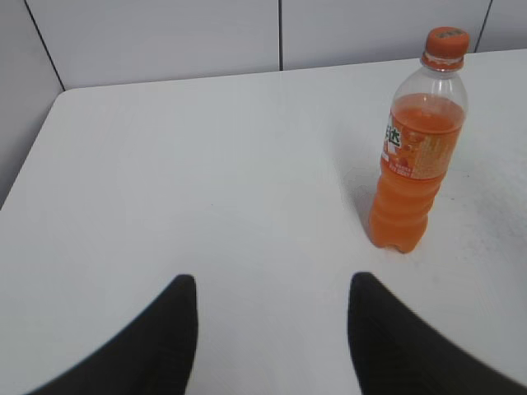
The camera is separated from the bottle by 348 millimetres.
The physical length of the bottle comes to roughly 222 millimetres.
